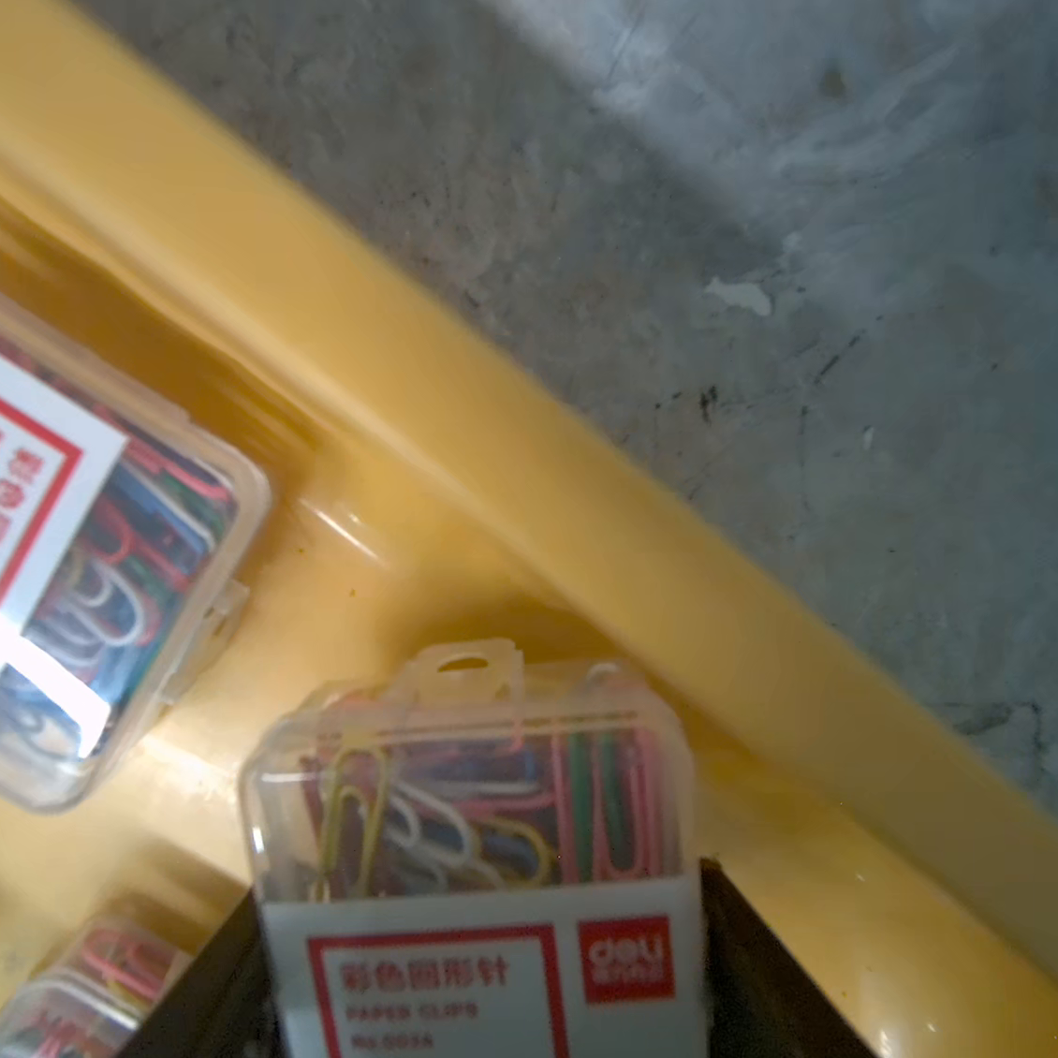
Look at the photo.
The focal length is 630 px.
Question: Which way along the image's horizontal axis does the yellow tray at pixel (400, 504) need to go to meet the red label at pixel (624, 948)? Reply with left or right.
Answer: Right.

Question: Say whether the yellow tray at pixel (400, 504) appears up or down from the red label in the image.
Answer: Up.

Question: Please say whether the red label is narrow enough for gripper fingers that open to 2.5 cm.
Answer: Yes.

